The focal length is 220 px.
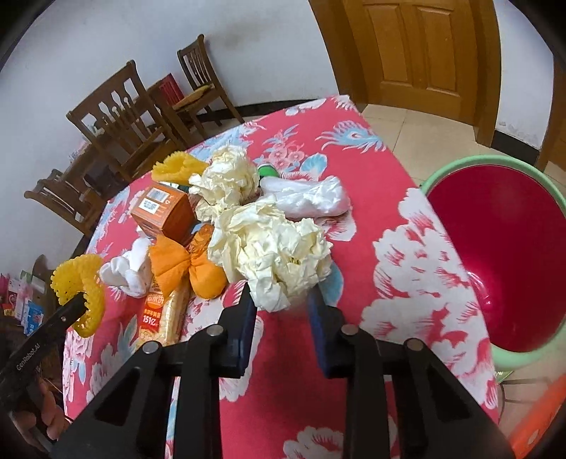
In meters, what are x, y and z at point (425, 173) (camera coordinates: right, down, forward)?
(0.656, -0.274, 0.799)

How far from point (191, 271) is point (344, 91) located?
1380 millimetres

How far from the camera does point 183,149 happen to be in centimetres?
112.0

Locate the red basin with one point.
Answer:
(495, 254)

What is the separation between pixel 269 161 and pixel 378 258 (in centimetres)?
16.8

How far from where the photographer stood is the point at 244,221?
0.378 feet

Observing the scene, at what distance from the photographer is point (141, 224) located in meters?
0.18

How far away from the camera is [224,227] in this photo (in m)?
0.12

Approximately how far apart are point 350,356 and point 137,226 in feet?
1.09

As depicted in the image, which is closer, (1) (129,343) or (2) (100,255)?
(1) (129,343)

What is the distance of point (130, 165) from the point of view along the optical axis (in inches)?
35.59

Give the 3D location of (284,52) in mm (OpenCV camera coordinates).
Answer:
(23, -1176, 1041)

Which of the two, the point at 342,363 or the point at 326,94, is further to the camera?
the point at 326,94

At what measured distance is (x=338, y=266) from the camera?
0.14m

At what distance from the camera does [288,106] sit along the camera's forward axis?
1.45m

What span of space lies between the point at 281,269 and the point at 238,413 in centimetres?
10.6

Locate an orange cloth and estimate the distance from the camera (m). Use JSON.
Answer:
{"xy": [191, 272], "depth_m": 0.155}

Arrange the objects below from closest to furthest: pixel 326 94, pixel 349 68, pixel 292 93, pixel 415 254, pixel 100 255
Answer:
1. pixel 415 254
2. pixel 100 255
3. pixel 349 68
4. pixel 326 94
5. pixel 292 93

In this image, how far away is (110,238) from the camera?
307 millimetres

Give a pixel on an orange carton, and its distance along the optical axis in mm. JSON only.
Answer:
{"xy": [166, 212], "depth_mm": 176}
